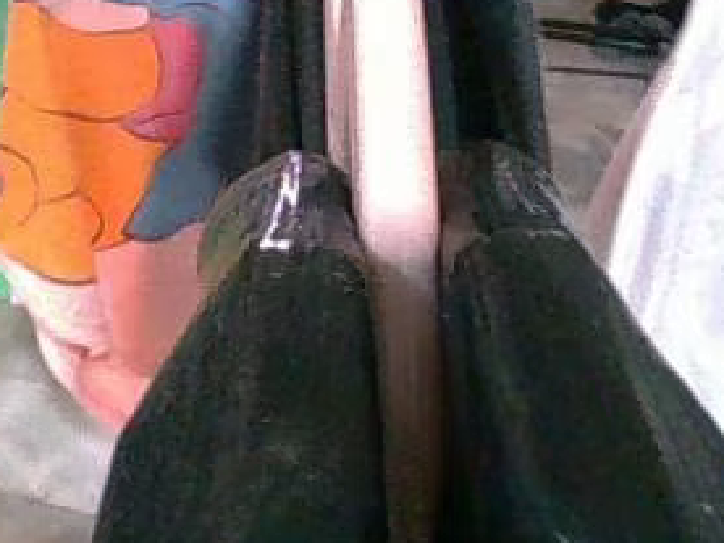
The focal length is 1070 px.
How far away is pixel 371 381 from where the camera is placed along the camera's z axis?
0.07 meters

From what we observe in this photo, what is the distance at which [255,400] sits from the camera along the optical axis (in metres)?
0.06

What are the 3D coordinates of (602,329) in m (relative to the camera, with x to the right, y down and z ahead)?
(0.015, 0.003, 0.069)

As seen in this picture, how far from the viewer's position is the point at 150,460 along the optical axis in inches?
2.52

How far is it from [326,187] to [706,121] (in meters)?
0.52

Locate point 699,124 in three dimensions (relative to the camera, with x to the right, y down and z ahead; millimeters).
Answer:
(176, -77, 560)

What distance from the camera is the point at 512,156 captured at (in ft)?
0.28

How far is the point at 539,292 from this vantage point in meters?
0.07

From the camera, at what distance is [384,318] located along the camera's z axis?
0.07m

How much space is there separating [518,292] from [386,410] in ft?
0.04

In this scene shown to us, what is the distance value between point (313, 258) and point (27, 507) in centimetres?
111.6

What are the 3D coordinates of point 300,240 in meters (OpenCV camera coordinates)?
(-0.004, -0.002, 0.074)

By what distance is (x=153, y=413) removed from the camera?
0.07 m

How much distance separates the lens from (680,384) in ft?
0.22

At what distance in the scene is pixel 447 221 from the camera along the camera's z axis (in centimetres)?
8.0
